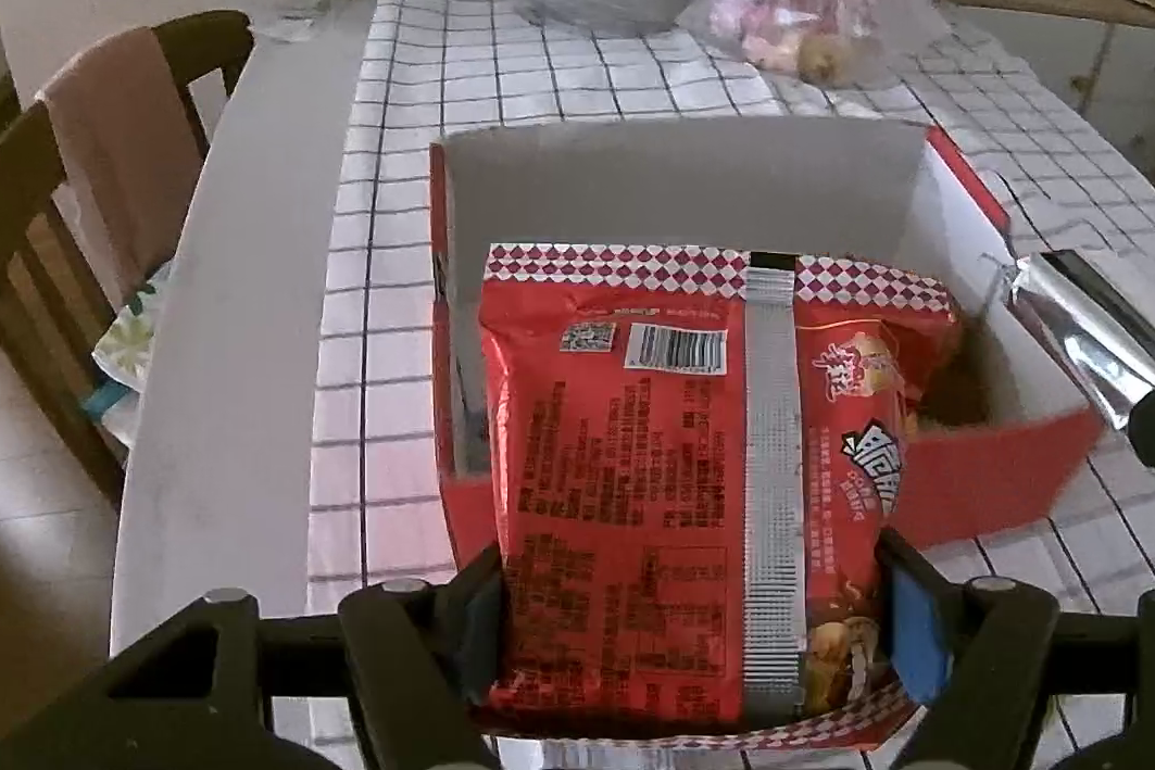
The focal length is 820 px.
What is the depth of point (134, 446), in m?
0.355
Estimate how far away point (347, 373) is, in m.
0.409
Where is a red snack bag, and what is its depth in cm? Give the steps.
Pixel: (704, 417)
Opposite edges: (494, 489), (896, 493)
Span in the image = sqrt((896 - 494)^2 + (493 - 489)^2) = 402 px
True span ≈ 6.9 cm
Distance = focal length * true span / span in the image = 820 * 6.9 / 402 = 14.1 cm
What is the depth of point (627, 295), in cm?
16.0
